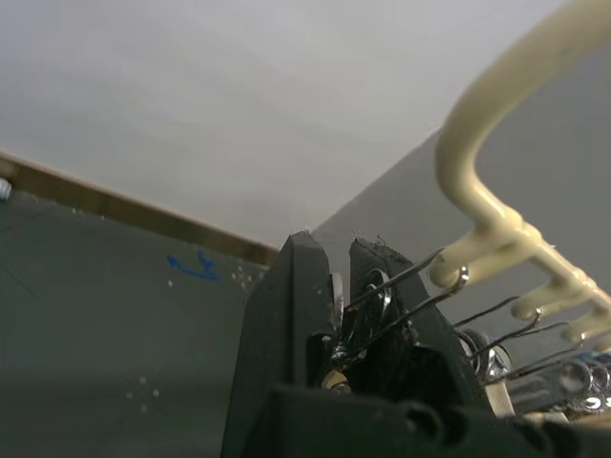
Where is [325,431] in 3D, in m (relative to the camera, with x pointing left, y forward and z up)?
(-0.003, 0.049, -0.026)

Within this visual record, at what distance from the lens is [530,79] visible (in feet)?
0.190

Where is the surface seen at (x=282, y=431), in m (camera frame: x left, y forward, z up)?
(0.003, 0.048, -0.026)

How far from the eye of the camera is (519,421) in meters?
0.057

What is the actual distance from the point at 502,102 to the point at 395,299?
4.2cm

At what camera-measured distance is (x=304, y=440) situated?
47 mm

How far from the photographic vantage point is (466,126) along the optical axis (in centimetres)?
8.7

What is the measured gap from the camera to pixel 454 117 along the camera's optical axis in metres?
0.090

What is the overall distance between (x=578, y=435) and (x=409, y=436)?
0.092 ft

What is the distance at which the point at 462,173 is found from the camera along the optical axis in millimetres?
85

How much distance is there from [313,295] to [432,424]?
29mm

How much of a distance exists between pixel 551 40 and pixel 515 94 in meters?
0.011

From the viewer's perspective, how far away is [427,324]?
72 millimetres

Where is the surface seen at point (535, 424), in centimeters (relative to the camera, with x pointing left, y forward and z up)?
(-3.6, 5.7, -3.0)

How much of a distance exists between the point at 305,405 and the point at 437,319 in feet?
0.114

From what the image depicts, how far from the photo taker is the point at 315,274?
2.96 inches

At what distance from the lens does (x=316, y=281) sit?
0.074 metres
